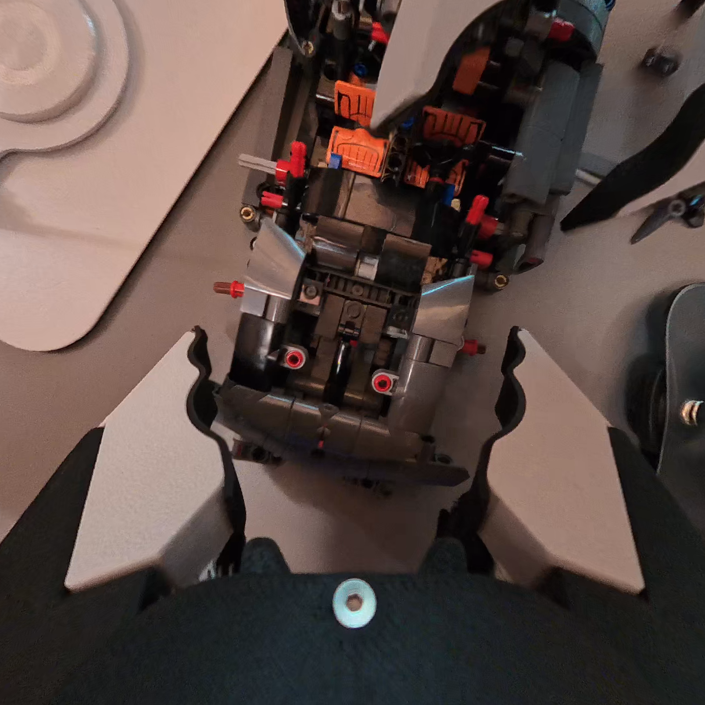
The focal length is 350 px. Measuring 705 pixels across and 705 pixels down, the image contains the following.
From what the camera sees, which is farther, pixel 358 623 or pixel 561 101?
pixel 561 101

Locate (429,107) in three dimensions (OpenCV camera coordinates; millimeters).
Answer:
(28, -87, 127)

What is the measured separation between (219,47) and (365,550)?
23.8 centimetres

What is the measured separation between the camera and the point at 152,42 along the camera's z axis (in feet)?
0.534

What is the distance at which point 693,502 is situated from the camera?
0.144 meters

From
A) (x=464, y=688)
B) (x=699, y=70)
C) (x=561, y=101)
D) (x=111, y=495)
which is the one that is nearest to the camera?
(x=464, y=688)

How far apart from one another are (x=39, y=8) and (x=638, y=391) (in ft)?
0.986

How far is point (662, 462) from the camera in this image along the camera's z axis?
0.463 feet

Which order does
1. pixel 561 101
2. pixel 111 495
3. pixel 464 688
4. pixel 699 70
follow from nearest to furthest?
pixel 464 688, pixel 111 495, pixel 699 70, pixel 561 101

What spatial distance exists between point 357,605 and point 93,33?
0.232 m

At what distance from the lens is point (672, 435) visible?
14.0cm

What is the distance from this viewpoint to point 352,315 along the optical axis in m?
0.127

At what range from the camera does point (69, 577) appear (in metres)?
0.056

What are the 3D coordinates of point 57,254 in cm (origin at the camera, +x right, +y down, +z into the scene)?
(-13.2, -4.3, 16.1)

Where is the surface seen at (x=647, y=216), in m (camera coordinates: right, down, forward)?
(0.137, -0.063, 0.164)

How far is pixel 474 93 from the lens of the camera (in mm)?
128

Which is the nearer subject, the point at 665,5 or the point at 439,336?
the point at 439,336

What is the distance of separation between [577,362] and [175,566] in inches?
6.75

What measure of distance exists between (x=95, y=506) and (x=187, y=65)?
18.7 cm

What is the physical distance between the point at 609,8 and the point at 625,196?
0.079 m

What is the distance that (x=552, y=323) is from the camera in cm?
16.3

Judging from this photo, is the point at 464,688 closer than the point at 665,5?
Yes

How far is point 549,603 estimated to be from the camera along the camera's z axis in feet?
0.158
